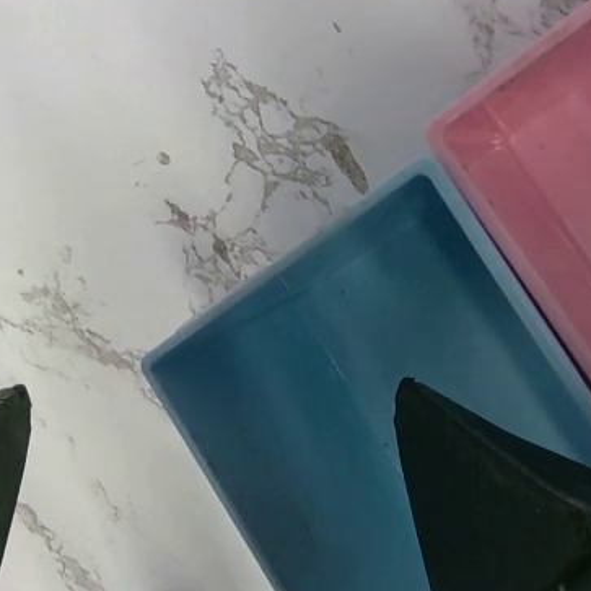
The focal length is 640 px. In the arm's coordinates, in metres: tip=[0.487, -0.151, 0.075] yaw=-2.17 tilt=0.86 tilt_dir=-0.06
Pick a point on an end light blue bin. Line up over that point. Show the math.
End light blue bin: at (275, 385)
Going straight down, the gripper lands at: (210, 401)
Offset right in the picture ≈ 0.004 m
Offset up in the picture ≈ -0.002 m
Picture right, in the arm's axes = (cos(yaw), sin(yaw)) = (cos(-2.17), sin(-2.17)) = (-0.564, -0.826)
Picture up, in the arm's axes = (-sin(yaw), cos(yaw)) = (0.826, -0.564)
Move = offset right × picture right + offset up × picture up = 0.004 × (-0.564, -0.826) + (-0.002) × (0.826, -0.564) = (-0.004, -0.002) m
Goal = tip + move = (0.487, -0.151) + (-0.004, -0.002) = (0.483, -0.153) m
Length of the move = √((-0.004)² + (-0.002)²) = 0.004 m
Lined up before moving (within 0.02 m)? 0.004 < 0.02, so yes
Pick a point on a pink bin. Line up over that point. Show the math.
Pink bin: at (586, 155)
Going straight down, the gripper lands at: (210, 401)
Offset right in the picture ≈ 0.072 m
Offset up in the picture ≈ 0.056 m
Picture right, in the arm's axes = (cos(yaw), sin(yaw)) = (cos(-2.17), sin(-2.17)) = (-0.564, -0.826)
Picture up, in the arm's axes = (-sin(yaw), cos(yaw)) = (0.826, -0.564)
Move = offset right × picture right + offset up × picture up = 0.072 × (-0.564, -0.826) + 0.056 × (0.826, -0.564) = (0.006, -0.091) m
Goal = tip + move = (0.487, -0.151) + (0.006, -0.091) = (0.493, -0.242) m
Length of the move = √(0.006² + (-0.091)²) = 0.091 m
Lined up before moving (within 0.02 m)? 0.091 ≥ 0.02, so no
